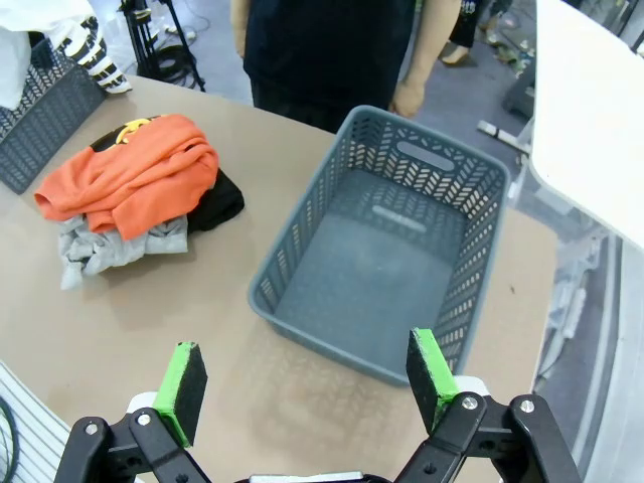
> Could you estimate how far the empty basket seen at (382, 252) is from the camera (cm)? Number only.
50.4
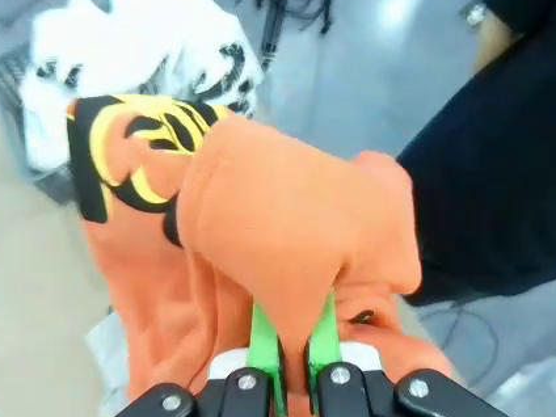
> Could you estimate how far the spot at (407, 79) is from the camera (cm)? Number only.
184.8
